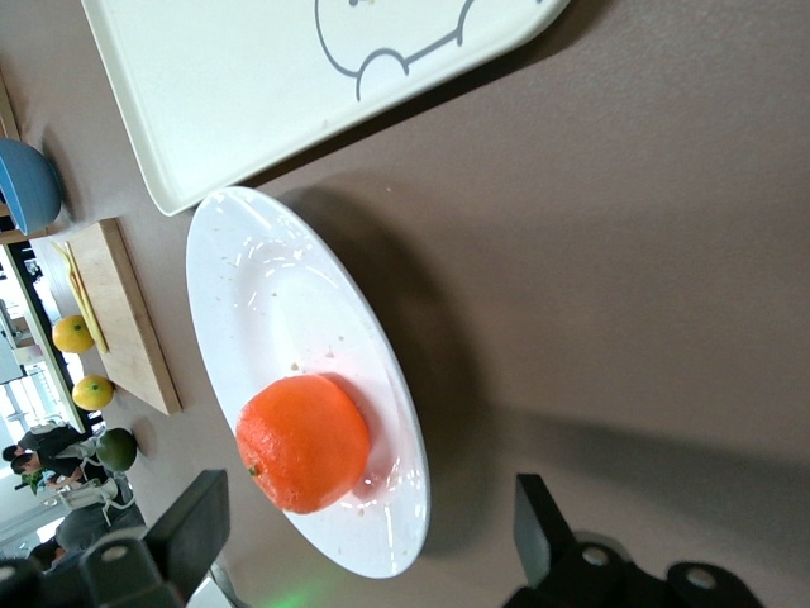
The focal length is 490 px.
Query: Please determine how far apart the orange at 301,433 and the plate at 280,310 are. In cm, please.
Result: 9.1 centimetres
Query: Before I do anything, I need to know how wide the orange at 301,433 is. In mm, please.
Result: 64 millimetres
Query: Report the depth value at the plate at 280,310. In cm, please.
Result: 30.8 centimetres
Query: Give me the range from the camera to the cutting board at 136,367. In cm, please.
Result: 63.0 centimetres
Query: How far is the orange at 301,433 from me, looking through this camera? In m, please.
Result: 0.246 metres
